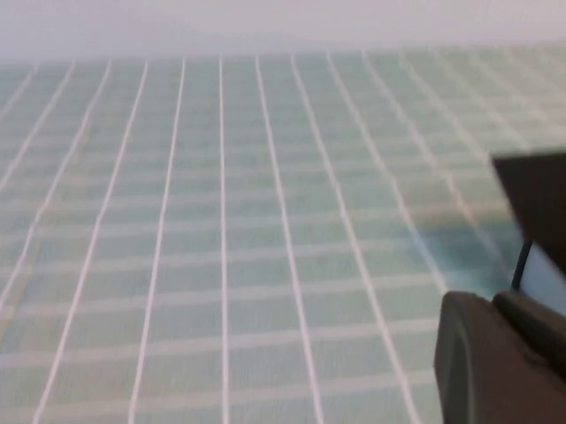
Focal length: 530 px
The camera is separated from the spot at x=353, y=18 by seven hundred thirty-four millimetres.
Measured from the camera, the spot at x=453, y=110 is five hundred sixty-eight millimetres away.
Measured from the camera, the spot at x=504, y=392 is seventy-five millimetres away.
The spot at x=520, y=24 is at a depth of seven hundred fifty-one millimetres.
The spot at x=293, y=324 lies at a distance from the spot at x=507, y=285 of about one hundred forty-one millimetres.
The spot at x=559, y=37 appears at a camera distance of seven hundred fifty-eight millimetres.
